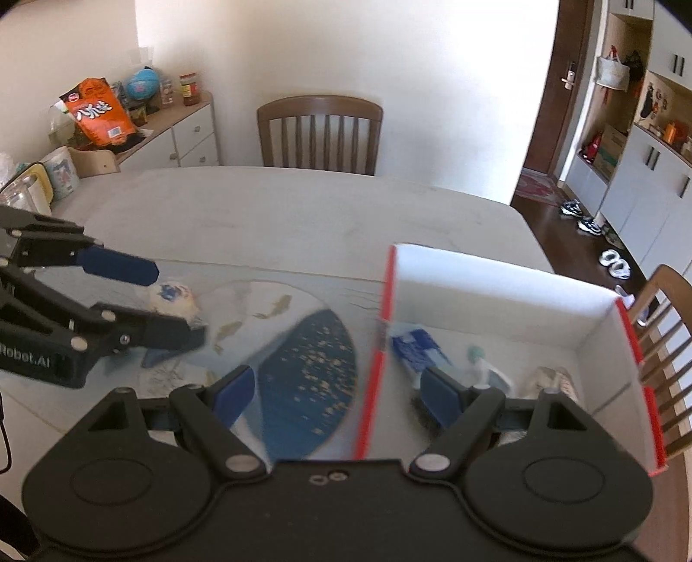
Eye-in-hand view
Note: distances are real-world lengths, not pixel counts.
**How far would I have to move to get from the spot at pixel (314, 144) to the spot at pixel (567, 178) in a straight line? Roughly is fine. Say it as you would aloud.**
Two hundred fifty-eight centimetres.

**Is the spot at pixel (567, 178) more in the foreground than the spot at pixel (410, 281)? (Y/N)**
N.

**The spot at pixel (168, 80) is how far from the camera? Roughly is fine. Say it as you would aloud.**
Ninety-nine centimetres.

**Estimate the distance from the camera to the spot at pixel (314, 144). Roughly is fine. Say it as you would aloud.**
One hundred fifteen centimetres.

